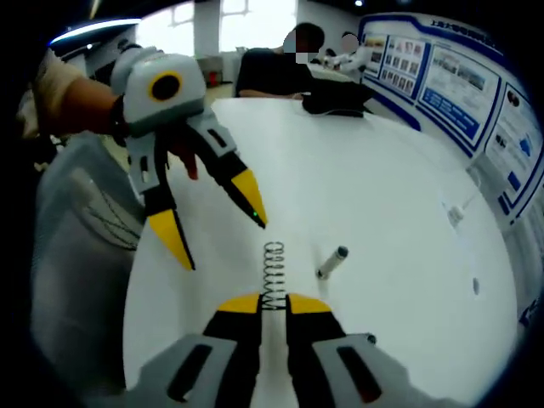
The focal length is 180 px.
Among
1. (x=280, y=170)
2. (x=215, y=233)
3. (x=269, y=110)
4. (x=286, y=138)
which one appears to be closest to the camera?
(x=215, y=233)

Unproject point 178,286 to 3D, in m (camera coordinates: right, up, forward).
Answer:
(-0.105, -0.083, 0.162)

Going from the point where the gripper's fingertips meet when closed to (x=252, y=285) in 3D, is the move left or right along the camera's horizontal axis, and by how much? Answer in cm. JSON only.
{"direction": "left", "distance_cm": 2.7}

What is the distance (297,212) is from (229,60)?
454.8 centimetres

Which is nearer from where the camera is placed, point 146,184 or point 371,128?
point 146,184

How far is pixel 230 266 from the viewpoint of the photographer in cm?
18.4

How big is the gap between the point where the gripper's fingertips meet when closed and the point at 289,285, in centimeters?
5.4

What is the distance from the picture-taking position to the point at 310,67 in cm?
159.4

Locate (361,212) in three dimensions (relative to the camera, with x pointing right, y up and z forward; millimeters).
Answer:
(130, -3, 247)

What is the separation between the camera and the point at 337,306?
6.41 inches

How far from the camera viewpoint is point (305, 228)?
223 mm

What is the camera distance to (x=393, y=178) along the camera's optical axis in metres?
0.311

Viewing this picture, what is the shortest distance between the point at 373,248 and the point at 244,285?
169 mm

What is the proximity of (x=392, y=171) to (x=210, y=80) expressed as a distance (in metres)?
4.473

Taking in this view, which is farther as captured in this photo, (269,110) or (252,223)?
(269,110)

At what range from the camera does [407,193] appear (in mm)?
288

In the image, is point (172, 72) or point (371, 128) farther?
point (371, 128)

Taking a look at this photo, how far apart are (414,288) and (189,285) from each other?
28.4 centimetres

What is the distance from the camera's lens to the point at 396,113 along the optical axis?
2127 millimetres

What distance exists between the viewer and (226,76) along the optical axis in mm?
3304

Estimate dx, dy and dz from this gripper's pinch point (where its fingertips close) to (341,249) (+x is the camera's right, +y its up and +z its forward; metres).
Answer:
(0.052, 0.028, 0.017)

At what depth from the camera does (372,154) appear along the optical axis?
14.20 inches

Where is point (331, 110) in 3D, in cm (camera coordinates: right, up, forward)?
(17.4, 30.6, 46.6)

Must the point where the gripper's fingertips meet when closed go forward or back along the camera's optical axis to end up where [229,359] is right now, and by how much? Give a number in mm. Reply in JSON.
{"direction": "back", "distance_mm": 81}

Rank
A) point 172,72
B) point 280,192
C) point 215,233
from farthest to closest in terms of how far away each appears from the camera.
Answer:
point 280,192, point 215,233, point 172,72

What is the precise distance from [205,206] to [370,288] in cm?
23.5

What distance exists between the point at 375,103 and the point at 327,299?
3.785m
